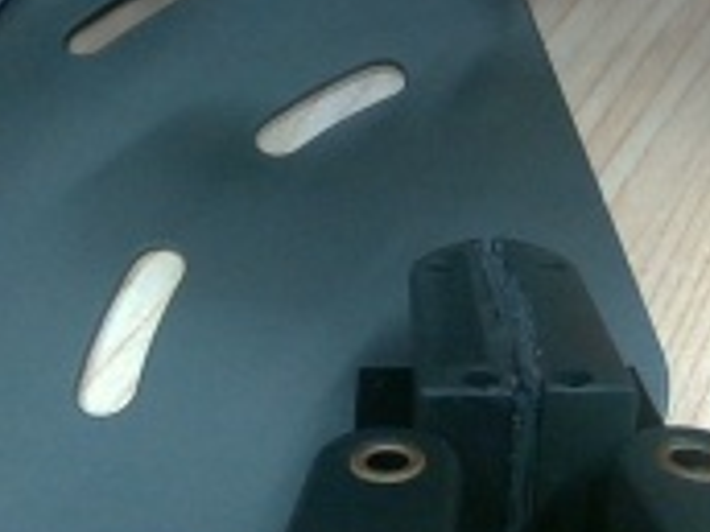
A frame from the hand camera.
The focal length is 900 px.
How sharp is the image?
Somewhat blurry and low resolution.
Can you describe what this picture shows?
A dark gripper is seen above a flat, dark blue-grey plate with curved slots, which lies on a light wood-grain surface.
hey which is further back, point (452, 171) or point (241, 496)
point (452, 171)
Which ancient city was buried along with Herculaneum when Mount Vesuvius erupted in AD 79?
Pompeii was buried in that eruption along with Herculaneum.
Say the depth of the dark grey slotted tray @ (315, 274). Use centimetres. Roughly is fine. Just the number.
12
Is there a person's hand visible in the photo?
No, there is no hand in view.
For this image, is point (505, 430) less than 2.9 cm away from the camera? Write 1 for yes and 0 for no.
0
